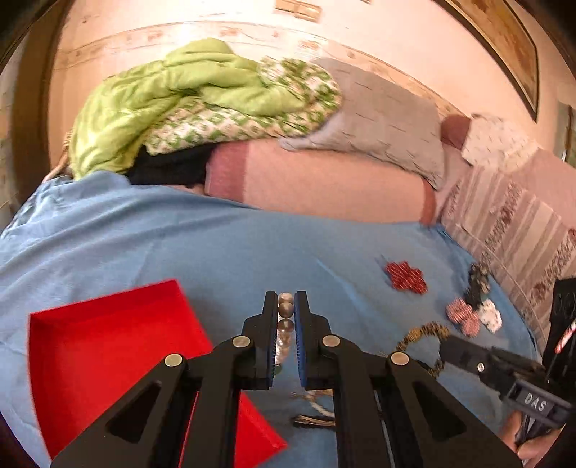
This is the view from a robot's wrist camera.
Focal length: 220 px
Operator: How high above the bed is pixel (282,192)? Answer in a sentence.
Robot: It's 1.6 inches up.
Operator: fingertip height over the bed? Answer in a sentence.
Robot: The drop is 5.8 inches.
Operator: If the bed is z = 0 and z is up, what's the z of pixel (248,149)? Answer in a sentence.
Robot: Its height is 5.2 inches.
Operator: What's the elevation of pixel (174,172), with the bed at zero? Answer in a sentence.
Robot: It's 1.9 inches up.
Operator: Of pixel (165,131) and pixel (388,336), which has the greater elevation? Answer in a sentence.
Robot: Pixel (165,131) is higher.
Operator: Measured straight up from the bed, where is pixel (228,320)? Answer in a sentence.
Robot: Its height is 0.0 inches.
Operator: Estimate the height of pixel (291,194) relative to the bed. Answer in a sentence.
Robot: Its height is 1.5 inches.
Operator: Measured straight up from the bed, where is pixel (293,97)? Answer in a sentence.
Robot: Its height is 11.5 inches.
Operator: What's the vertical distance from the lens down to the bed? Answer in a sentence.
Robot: It's 9.7 inches up.
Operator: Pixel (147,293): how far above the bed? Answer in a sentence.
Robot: Its height is 0.9 inches.
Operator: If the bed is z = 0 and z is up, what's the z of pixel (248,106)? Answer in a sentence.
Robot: Its height is 9.7 inches.
